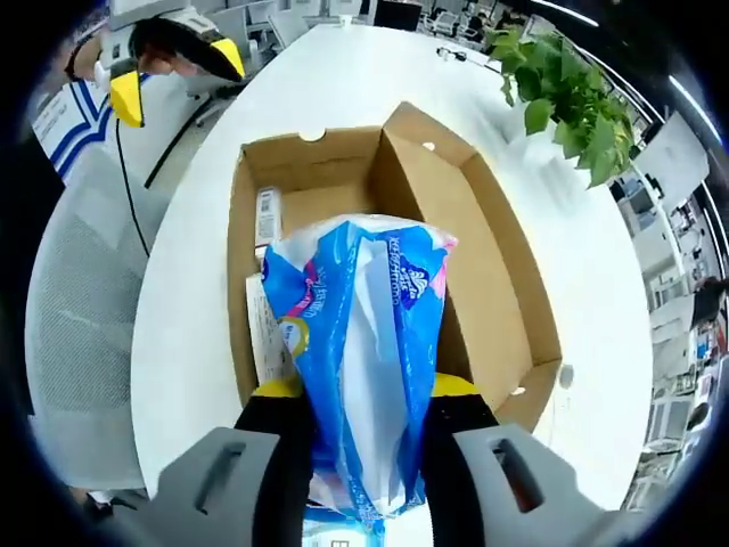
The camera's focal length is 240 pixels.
the blue-and-white tissue pack at (358,353) to the white tube at (268,217) straight line (m) ... 0.21
closest between the blue-and-white tissue pack at (358,353) and the white tube at (268,217) ... blue-and-white tissue pack
the spot at (557,377) observed depth (m) ... 0.16
the flat printed carton at (268,335) observed depth (m) ... 0.16
the spot at (464,451) depth estimate (m) ... 0.05
3D distance between the spot at (296,459) and the flat printed carton at (268,335) (m) ... 0.12
the spot at (296,459) z distance from camera (m) ... 0.05
